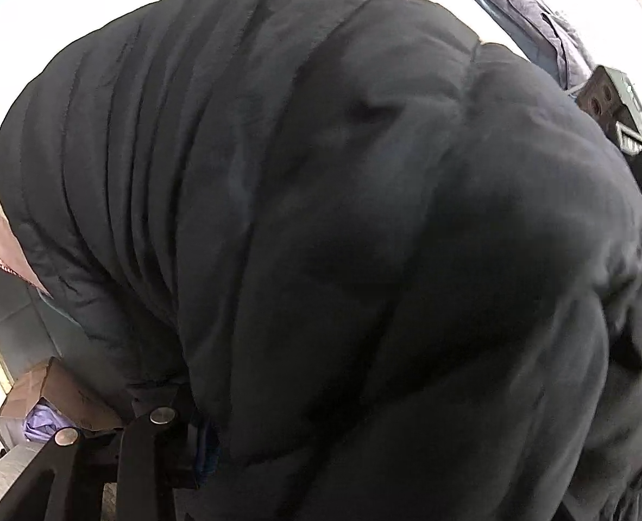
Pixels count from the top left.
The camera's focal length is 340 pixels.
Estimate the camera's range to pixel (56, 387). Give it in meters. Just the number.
0.474
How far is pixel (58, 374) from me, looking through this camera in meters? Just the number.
0.512
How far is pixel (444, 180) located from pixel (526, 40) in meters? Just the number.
1.105
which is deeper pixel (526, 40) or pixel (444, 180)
pixel (526, 40)
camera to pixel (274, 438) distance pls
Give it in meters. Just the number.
0.070
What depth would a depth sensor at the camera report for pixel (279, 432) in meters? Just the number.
0.069
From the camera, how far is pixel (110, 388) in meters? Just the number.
0.633
